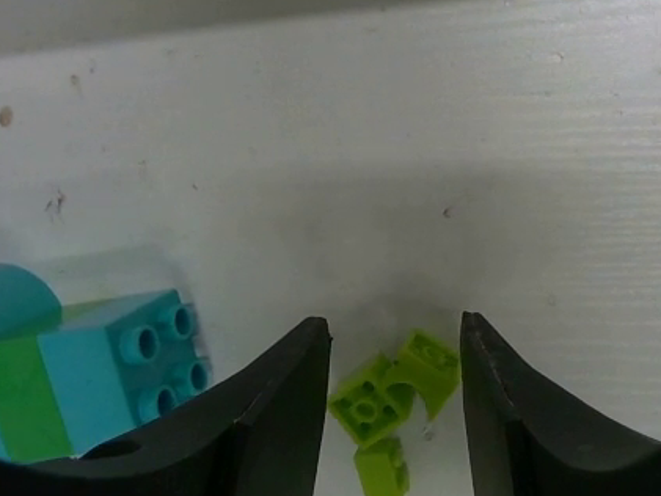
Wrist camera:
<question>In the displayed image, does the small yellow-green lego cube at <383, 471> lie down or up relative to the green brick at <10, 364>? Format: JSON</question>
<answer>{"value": "down"}</answer>
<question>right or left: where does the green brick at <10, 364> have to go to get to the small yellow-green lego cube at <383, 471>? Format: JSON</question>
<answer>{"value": "right"}</answer>
